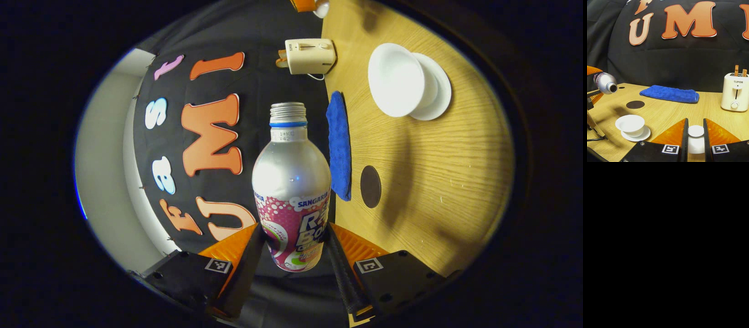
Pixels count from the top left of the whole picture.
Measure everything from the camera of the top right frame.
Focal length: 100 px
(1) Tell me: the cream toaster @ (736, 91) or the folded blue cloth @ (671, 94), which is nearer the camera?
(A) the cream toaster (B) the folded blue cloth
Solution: (A) the cream toaster
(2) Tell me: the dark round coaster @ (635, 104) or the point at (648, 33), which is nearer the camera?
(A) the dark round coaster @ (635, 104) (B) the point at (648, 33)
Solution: (A) the dark round coaster @ (635, 104)
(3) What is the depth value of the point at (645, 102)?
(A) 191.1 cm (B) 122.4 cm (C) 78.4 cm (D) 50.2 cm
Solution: (D) 50.2 cm
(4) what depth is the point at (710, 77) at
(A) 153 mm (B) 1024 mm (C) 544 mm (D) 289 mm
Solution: (C) 544 mm
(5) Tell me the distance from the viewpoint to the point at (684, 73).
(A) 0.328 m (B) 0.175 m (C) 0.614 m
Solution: (C) 0.614 m
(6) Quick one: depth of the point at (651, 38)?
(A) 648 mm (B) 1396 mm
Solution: (A) 648 mm
